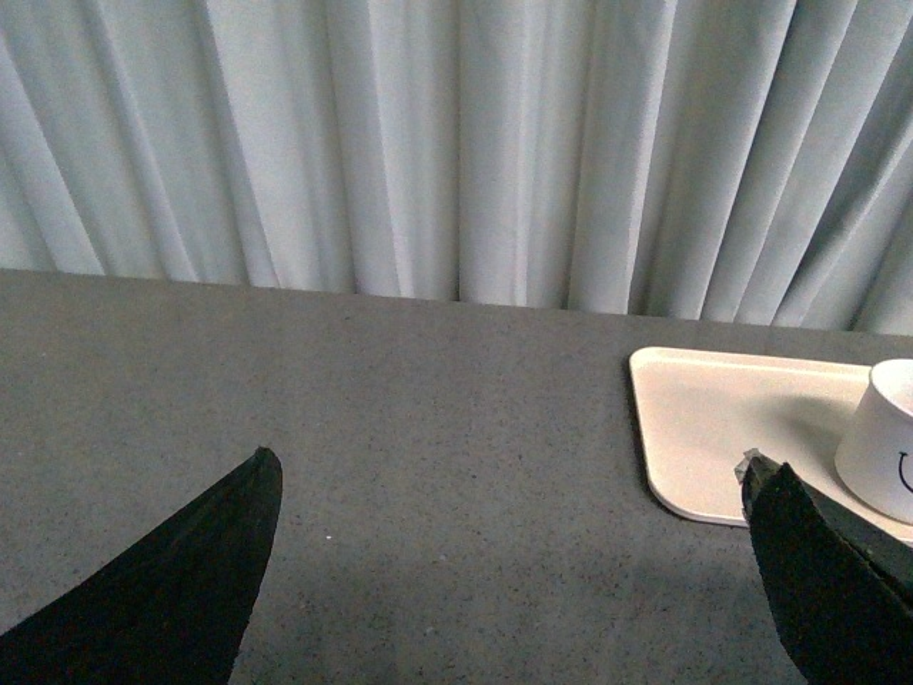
The mug, left or right of the fingertips, and how much? No need to be exact. Reply in plain English. Answer: My estimate is 27 centimetres to the right.
What is the projected distance from the fingertips to the mug along the approach direction? No need to be exact. Reply in plain English. Answer: Approx. 22 centimetres.
